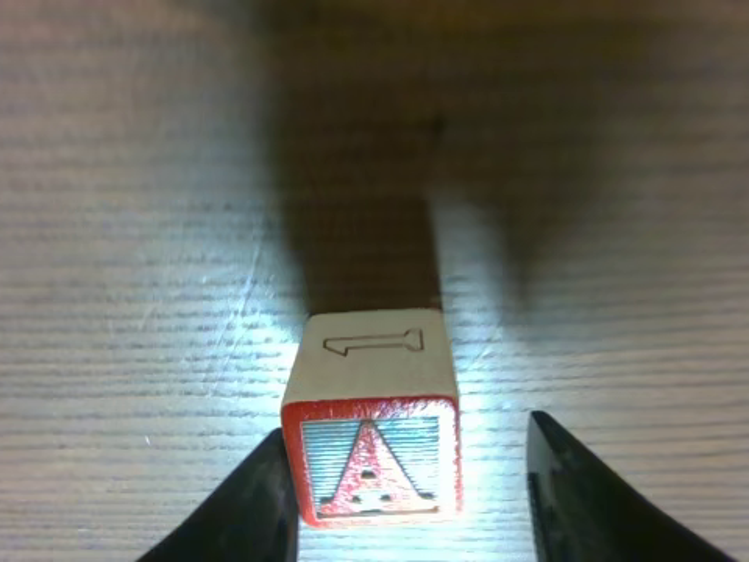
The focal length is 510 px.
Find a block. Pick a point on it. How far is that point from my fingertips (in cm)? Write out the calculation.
Where the fingertips would meet: pixel (396, 464), depth ~ 9.5 cm
Block: pixel (369, 405), depth ~ 8.3 cm
Ahead = object depth - fingertip depth = 8.3 - 9.5 = -1.2 cm
Right of the fingertips ~ -0.5 cm
Down from the fingertips ~ -1.4 cm
Distance = sqrt(ahead**2 + right**2 + down**2) = sqrt((-1.2)**2 + (-0.5)**2 + (-1.4)**2) = 1.9 cm
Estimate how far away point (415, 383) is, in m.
0.086
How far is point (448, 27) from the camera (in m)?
0.087
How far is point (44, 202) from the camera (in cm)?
9.8
